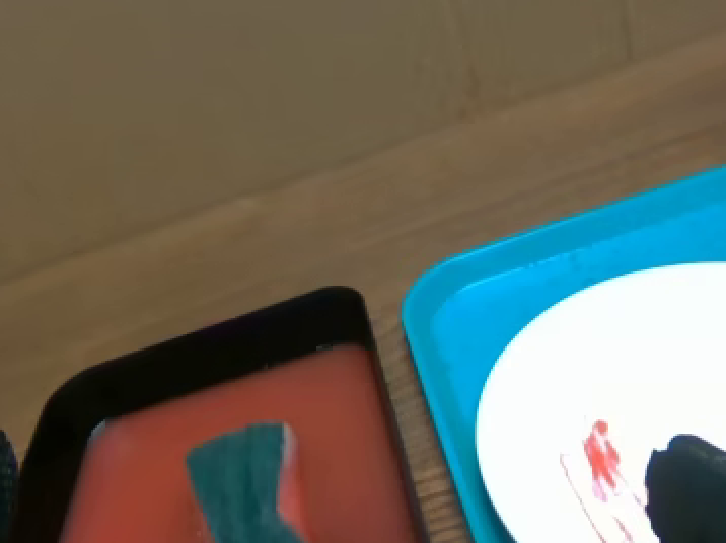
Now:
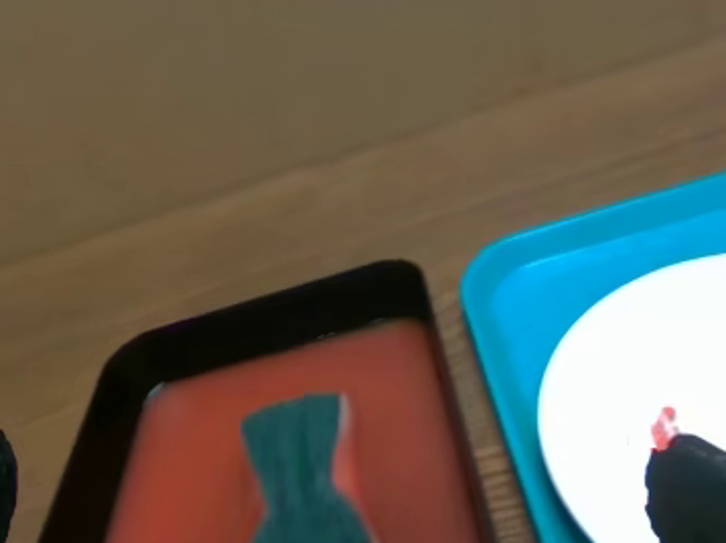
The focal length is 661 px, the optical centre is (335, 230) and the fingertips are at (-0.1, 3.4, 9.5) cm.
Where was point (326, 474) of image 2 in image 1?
[271, 505]
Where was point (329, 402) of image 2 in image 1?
[273, 431]
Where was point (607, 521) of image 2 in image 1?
[543, 541]
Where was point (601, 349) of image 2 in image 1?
[536, 367]
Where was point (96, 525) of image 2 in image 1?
out of view
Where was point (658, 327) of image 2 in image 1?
[588, 343]
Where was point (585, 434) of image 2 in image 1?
[521, 452]
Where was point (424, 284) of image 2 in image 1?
[365, 310]
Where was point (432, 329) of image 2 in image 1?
[374, 354]
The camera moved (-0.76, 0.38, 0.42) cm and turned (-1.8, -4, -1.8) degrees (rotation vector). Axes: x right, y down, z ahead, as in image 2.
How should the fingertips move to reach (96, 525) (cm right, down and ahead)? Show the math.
In image 1: out of view, so can't triangulate
Depth by eye ~ 30.8 cm
Right of the camera ~ -11.3 cm
Down from the camera ~ 13.9 cm
From the fingertips = (right, down, depth) - fingertips = (-11.3, 13.9, 30.8) - (-0.1, 3.4, 9.5) = (-11.2, 10.5, 21.3) cm
Is that point where the fingertips would close? no
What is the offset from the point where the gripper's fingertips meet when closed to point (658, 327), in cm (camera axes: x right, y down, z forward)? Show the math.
In image 1: (588, 343)
Lens distortion: small
Without the rotation = (588, 343) rotated by (1.8, 4, 1.8) degrees = (637, 334)
Disparity in x = 637 - 658 = -21 px
Pixels from centre = 637 - 335 = 302 px
Depth = (focal length * move right - pixels from centre * move ahead) / disparity = (661 * (-0.76) - 302 * 0.42) / (-21) = (-502.36 - 126.84) / (-21) = -629.2 / (-21) = 30.0 cm
Right of the camera = (x - centre x) * depth / focal length = (658 - 335) * 30.0 / 661 = 14.7 cm
Down from the camera = (y - centre y) * depth / focal length = (327 - 230) * 30.0 / 661 = 4.4 cm
From the fingertips = (right, down, depth) - fingertips = (14.7, 4.4, 30.0) - (-0.1, 3.4, 9.5) = (14.8, 1.0, 20.5) cm
Is that point where the fingertips would close? no
